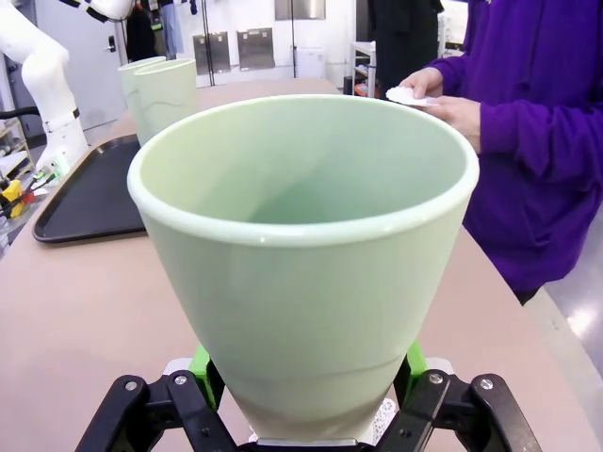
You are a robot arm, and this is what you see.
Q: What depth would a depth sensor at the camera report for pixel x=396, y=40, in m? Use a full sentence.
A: The estimated depth of pixel x=396, y=40 from the camera is 1.86 metres.
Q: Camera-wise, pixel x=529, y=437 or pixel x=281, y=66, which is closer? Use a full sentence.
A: The nearer to the camera, of pixel x=529, y=437 and pixel x=281, y=66, is pixel x=529, y=437.
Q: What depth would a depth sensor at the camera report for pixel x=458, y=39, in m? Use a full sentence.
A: The picture puts pixel x=458, y=39 at a depth of 2.50 metres.
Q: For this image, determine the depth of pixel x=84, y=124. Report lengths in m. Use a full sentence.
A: From the viewpoint of this photo, pixel x=84, y=124 is 3.59 metres away.
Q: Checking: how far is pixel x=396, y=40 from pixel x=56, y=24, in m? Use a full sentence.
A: Pixel x=396, y=40 and pixel x=56, y=24 sit about 3.91 metres from each other.
